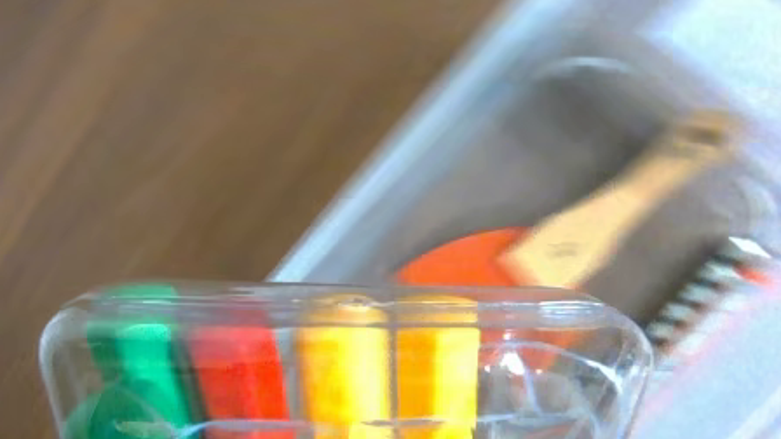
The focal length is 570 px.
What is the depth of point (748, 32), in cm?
29.8
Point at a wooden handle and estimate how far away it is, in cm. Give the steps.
Position in the image: (565, 251)
Edges: (524, 283), (731, 115)
Size in pixels = √((731 - 524)² + (283 - 115)²) = 267 px
Actual size ≈ 14.2 cm
Depth = focal length × actual size / size in pixels = 570 × 14.2 / 267 = 30.3 cm
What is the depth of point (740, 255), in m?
0.299
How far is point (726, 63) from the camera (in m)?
0.300
